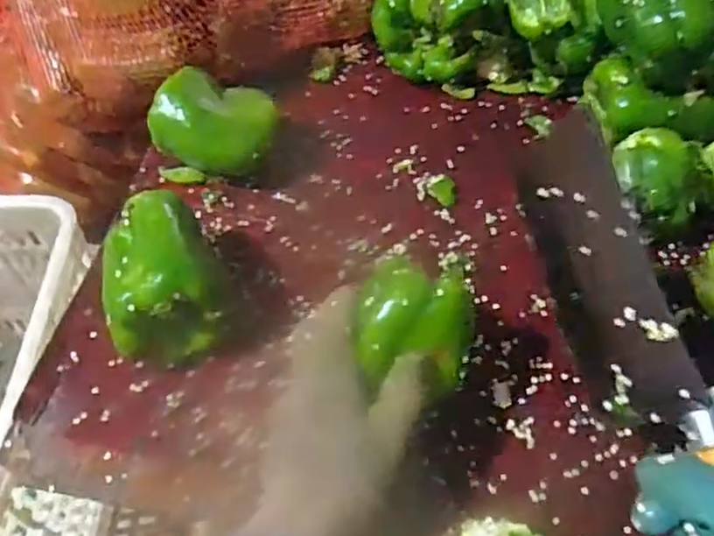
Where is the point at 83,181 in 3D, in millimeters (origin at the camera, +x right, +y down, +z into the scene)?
(-346, -109, 862)

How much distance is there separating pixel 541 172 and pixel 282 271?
0.788 feet

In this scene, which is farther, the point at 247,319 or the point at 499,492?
the point at 247,319

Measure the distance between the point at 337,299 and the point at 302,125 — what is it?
25.9 cm

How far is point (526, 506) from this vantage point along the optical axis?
444mm

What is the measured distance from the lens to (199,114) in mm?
560

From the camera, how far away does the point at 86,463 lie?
0.460m

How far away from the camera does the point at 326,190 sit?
1.950 ft

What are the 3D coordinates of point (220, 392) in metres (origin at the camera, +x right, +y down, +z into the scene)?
(-0.098, 0.089, 0.488)

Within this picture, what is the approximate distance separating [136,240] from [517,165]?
0.327 m

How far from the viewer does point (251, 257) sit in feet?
1.806

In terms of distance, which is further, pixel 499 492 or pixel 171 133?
pixel 171 133

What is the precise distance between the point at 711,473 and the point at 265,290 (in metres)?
0.331

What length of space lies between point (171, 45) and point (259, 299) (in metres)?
0.246

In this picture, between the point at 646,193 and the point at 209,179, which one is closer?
the point at 646,193

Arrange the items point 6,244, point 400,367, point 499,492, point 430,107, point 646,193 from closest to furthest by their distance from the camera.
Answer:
point 400,367
point 499,492
point 646,193
point 430,107
point 6,244

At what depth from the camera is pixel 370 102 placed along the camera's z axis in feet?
2.149

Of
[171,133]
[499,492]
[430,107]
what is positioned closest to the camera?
[499,492]

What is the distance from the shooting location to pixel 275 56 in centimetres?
67.3

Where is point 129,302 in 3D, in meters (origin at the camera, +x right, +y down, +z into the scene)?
(-0.150, 0.023, 0.447)

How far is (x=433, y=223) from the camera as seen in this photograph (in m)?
0.569

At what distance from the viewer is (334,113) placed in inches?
25.49

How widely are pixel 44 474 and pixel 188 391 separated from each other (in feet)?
0.352
